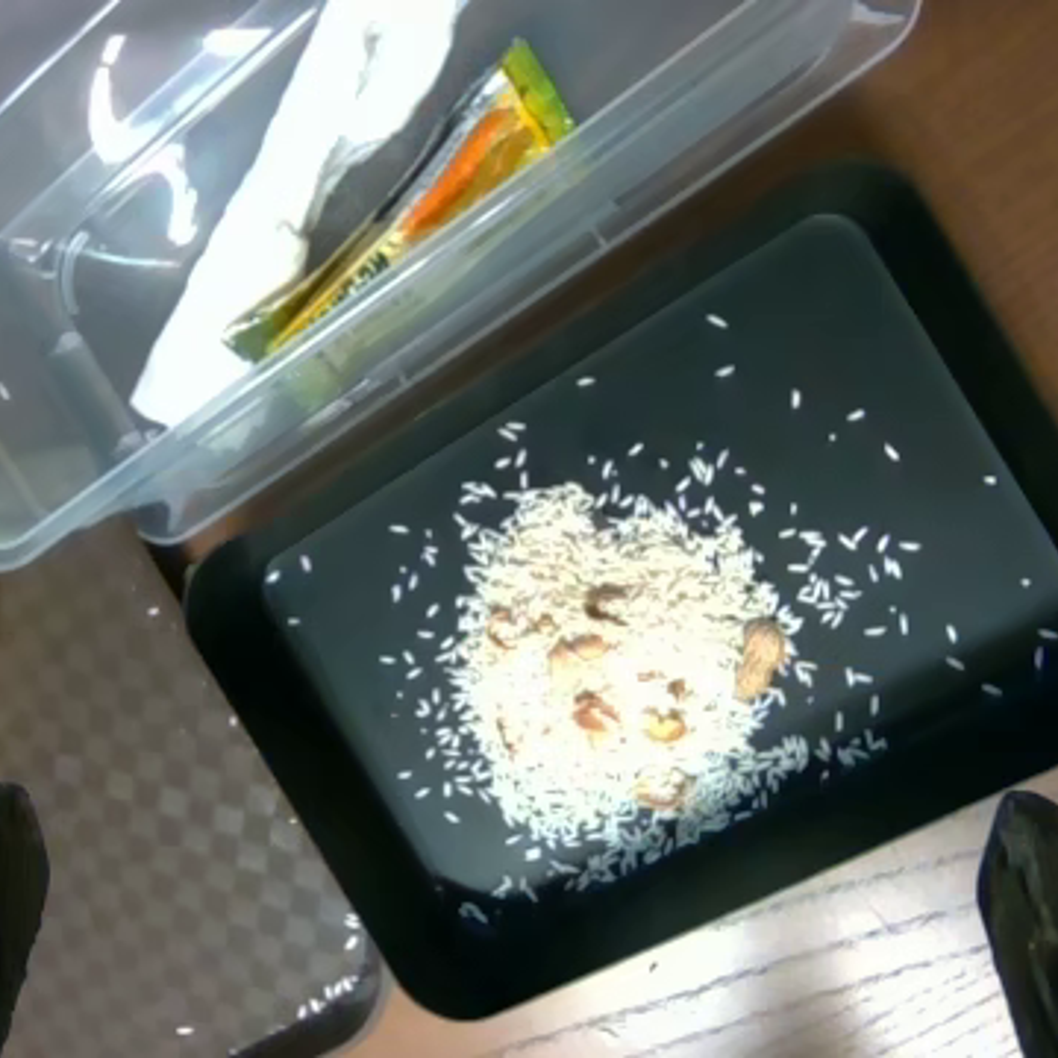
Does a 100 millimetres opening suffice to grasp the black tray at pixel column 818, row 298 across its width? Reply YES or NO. NO
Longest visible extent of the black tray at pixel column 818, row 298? ~283 millimetres
